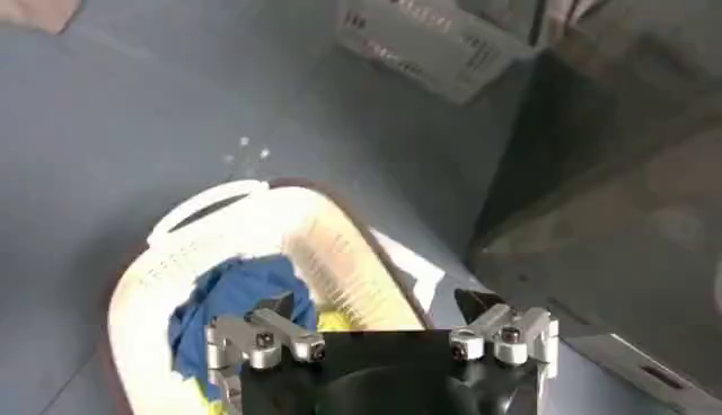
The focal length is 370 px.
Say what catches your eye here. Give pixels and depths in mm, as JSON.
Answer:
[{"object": "cream laundry basket", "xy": [181, 265], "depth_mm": 471}, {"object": "blue cloth", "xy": [227, 305], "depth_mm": 505}]

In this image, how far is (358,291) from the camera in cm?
54.1

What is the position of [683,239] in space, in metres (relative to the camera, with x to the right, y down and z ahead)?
(0.351, 0.030, 0.404)

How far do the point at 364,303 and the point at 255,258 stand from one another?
177mm

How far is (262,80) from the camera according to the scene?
805 mm

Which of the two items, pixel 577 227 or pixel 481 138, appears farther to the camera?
pixel 481 138

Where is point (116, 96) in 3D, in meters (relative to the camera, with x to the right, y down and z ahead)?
(-0.467, -0.221, 0.704)

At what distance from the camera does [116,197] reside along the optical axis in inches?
24.65

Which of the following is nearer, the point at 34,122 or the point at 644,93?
the point at 644,93

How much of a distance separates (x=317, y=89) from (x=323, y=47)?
133mm

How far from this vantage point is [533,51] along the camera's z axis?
683mm

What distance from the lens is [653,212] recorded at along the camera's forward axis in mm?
405

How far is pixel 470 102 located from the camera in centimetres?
93.0

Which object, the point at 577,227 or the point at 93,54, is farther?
the point at 93,54

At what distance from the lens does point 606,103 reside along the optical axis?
549 millimetres

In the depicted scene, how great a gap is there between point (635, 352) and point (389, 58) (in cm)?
75.3

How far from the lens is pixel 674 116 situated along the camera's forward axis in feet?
1.26

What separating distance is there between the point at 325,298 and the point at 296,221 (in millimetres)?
146
